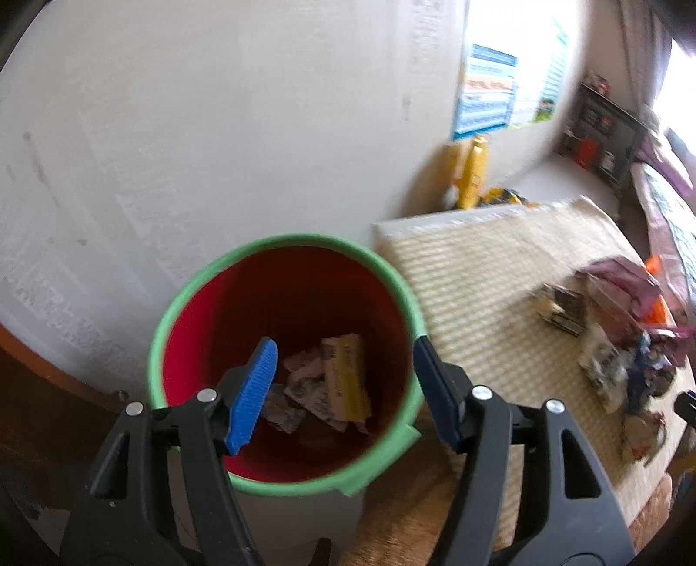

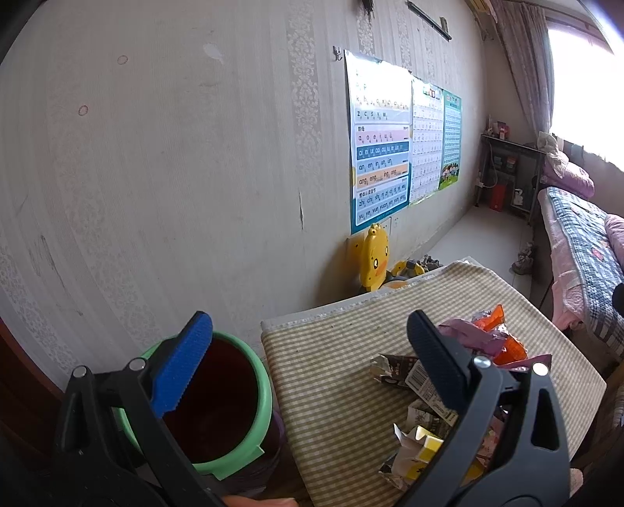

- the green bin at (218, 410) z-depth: 14.9 inches
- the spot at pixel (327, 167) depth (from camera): 24.4 inches
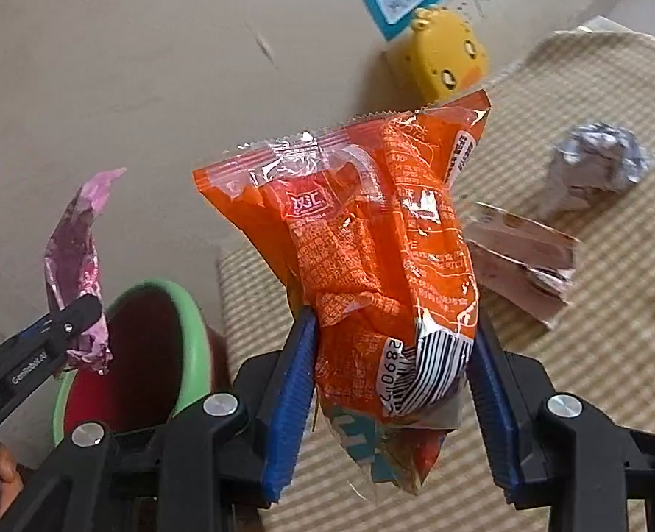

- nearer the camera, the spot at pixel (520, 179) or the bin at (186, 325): the spot at pixel (520, 179)
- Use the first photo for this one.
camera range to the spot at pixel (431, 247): 11.8 inches
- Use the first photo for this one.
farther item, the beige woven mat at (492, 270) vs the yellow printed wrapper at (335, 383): the yellow printed wrapper
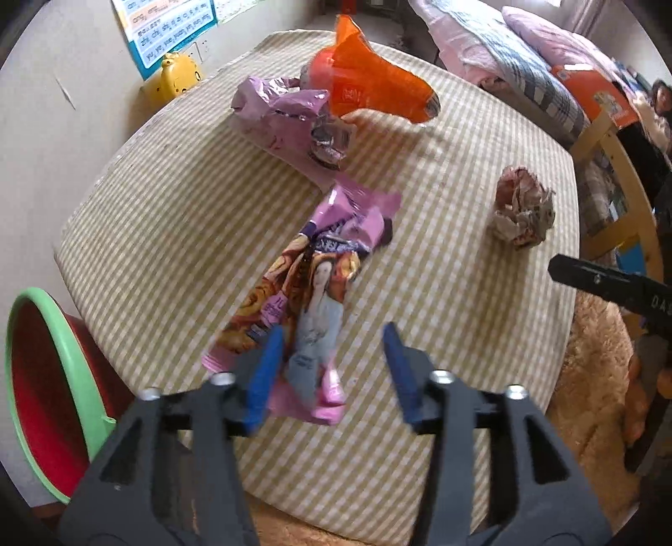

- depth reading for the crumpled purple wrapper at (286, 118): 5.7 inches
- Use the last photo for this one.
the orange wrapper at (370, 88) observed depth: 7.3 inches
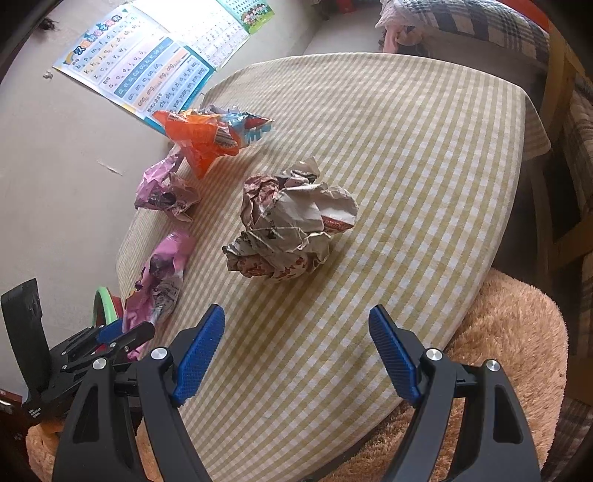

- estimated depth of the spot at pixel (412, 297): 4.7 inches
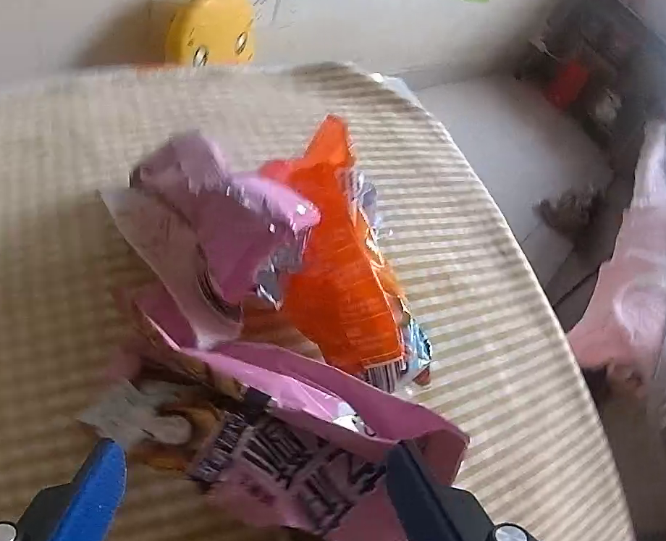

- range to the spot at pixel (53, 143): 9.8 inches
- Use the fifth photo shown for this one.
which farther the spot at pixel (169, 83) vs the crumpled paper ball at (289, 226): the spot at pixel (169, 83)
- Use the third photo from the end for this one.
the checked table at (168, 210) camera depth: 7.4 inches
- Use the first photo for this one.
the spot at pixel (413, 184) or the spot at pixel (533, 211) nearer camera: the spot at pixel (533, 211)
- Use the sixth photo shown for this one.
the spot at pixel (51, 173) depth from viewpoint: 9.2 inches
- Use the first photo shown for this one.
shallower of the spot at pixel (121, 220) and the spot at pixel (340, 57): the spot at pixel (121, 220)
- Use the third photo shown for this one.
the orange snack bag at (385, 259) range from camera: 4.2 inches
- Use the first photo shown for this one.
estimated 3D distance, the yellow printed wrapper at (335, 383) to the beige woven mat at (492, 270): 9.7 inches
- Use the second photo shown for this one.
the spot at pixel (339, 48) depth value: 19.1 inches
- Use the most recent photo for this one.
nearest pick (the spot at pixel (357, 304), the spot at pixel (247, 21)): the spot at pixel (357, 304)
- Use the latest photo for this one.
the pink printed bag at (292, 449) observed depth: 4.9 inches
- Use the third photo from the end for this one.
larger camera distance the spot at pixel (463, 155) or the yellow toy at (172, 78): the yellow toy at (172, 78)
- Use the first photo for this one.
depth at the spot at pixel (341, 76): 12.8 inches
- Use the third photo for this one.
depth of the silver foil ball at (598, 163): 10.5 inches
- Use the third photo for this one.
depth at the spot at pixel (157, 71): 21.2 inches
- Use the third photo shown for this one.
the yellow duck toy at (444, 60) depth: 27.3 inches
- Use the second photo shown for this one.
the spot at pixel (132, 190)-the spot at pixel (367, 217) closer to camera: the spot at pixel (132, 190)
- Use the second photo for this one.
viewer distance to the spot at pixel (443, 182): 48.6 inches
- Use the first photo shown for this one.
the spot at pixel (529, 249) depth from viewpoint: 11.8 inches
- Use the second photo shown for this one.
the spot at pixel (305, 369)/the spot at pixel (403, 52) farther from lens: the spot at pixel (403, 52)
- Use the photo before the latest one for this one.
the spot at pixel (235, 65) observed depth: 30.4 inches
